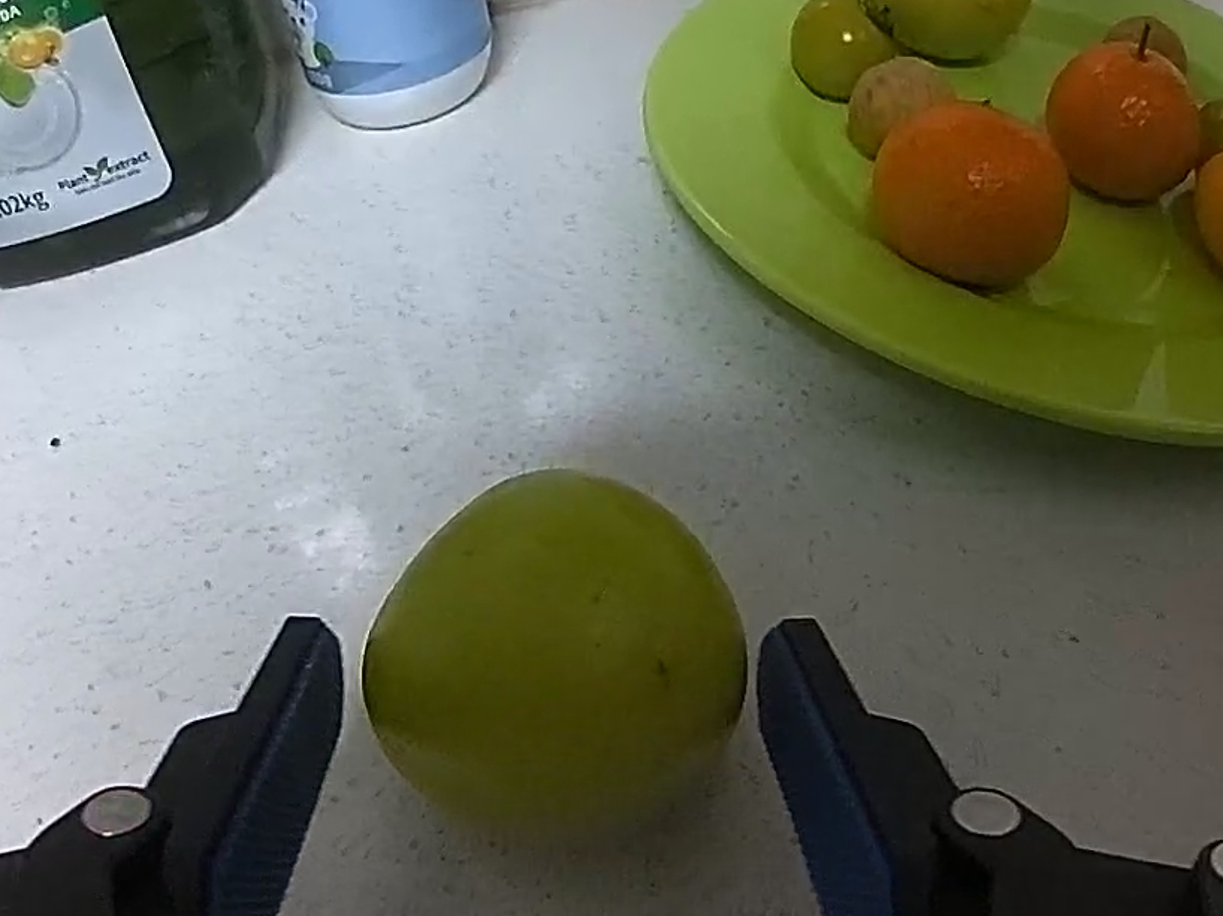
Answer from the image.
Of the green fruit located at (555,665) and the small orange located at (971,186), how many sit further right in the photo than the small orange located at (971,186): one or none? none
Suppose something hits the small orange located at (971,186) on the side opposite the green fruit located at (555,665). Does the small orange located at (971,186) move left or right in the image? left
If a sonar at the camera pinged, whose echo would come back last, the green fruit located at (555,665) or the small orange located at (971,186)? the small orange
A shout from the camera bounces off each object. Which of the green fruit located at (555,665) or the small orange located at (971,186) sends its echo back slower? the small orange
